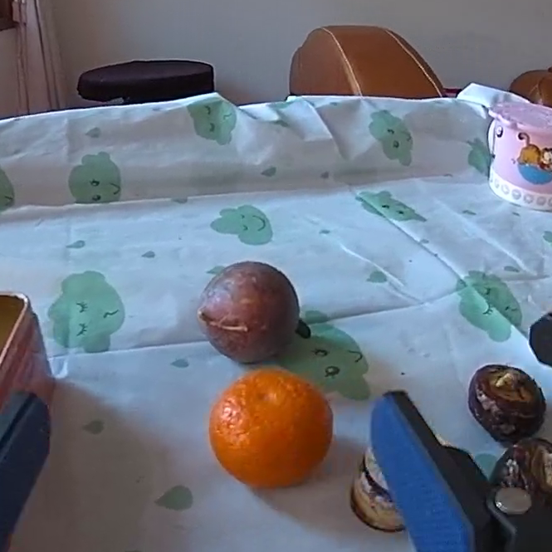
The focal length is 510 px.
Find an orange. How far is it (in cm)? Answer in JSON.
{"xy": [271, 425], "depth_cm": 16.9}
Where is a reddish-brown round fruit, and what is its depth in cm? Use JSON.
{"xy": [247, 305], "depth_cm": 22.4}
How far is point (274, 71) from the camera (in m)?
2.403
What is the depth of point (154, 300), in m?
0.286
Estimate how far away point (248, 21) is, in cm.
228.8
